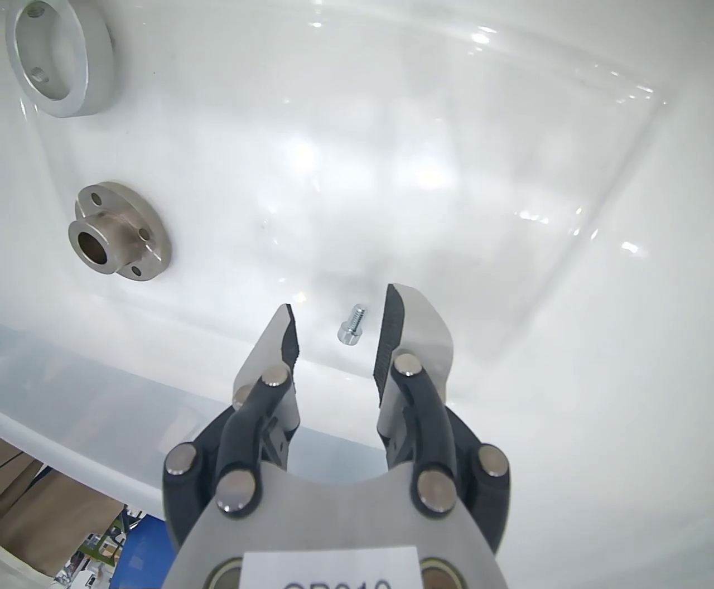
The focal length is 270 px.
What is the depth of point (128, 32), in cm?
10.1
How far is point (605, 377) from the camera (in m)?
0.14
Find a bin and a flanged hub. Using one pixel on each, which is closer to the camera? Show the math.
Bin: at (502, 139), depth ≈ 9.8 cm
Flanged hub: at (119, 231), depth ≈ 13.9 cm
Depths: 9.8 < 13.9
Closer to the camera: bin
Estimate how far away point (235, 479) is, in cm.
5.8
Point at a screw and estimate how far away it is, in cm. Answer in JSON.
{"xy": [352, 325], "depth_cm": 16.2}
